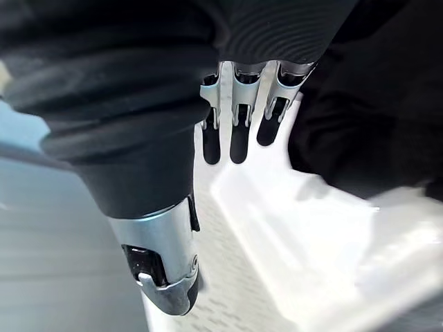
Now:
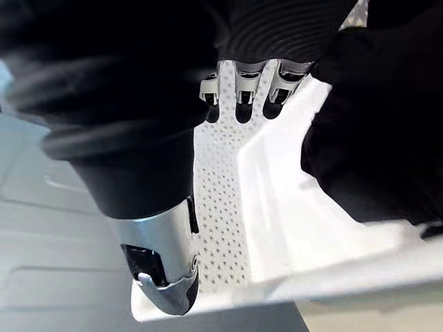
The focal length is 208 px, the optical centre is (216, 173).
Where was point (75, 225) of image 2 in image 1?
[41, 246]
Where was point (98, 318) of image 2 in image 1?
[72, 320]
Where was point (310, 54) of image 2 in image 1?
on the gripper
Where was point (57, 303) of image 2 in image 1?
[35, 312]
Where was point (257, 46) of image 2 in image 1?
on the gripper
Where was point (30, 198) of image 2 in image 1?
out of view
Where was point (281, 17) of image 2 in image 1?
on the gripper
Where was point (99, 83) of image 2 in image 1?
on the gripper
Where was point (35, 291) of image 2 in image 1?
[14, 304]
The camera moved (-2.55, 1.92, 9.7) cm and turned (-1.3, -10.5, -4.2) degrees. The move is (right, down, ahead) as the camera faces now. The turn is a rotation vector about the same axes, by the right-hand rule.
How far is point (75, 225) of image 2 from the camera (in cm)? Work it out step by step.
Match in image 1: (41, 246)
Lens distortion: small
With the camera's turn undone = (41, 246) rotated by (1.3, 10.5, 4.2) degrees = (95, 222)
Shift in x = 95 - 75 = 20 px
Pixels from centre = 95 - 216 = -121 px
Depth = (focal length · move right - pixels from centre · move ahead) / shift = (208 · (-2.55) - (-121) · 9.7) / 20 = (-530.4 - (-1173.7)) / 20 = 643.3 / 20 = 32.2 cm
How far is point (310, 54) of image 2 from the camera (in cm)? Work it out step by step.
Match in image 1: it moves with the camera, so can't triangulate
Depth ≈ 7.9 cm
